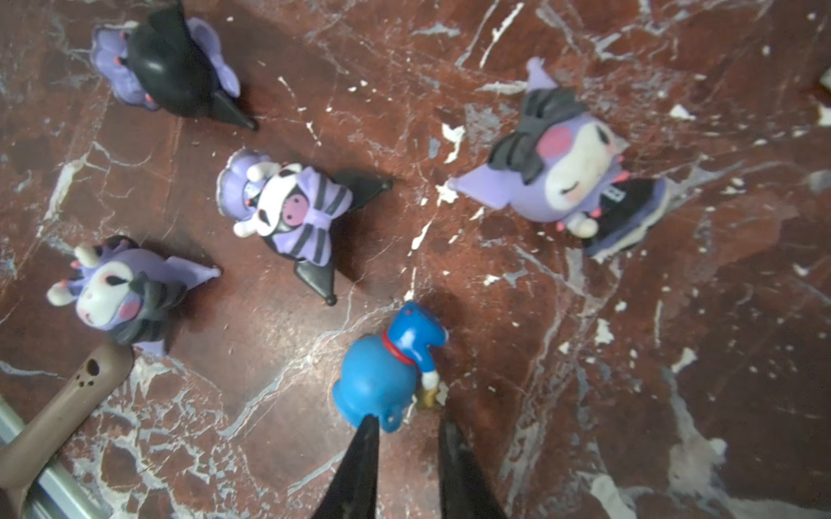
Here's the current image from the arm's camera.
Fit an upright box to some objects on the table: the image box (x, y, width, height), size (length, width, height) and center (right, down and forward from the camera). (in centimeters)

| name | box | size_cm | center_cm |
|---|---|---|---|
| purple and black figurine | [451, 58, 219, 204] | [6.0, 5.0, 3.6] | [5.3, -3.0, 10.7] |
| purple and black figurine | [216, 148, 176, 158] | [6.2, 5.0, 3.5] | [-4.8, -2.1, 12.2] |

